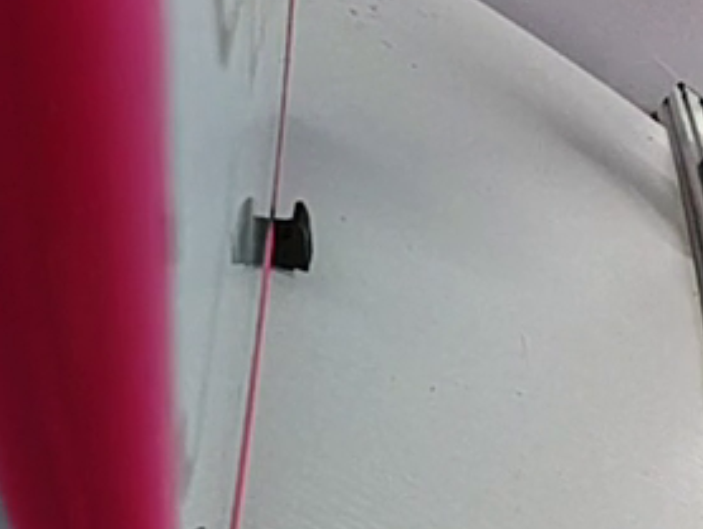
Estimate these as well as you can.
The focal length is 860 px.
The front-to-back separation from the surface at x=383, y=520 back to the surface at x=408, y=302 is 83 mm.
The front-to-back separation from the surface at x=297, y=254 back to the surface at x=299, y=107 is 87 mm.
The front-to-back separation from the surface at x=82, y=269 back to the surface at x=686, y=282 is 512 mm.
Looking through the camera, the surface at x=663, y=84 is about 766 mm away.
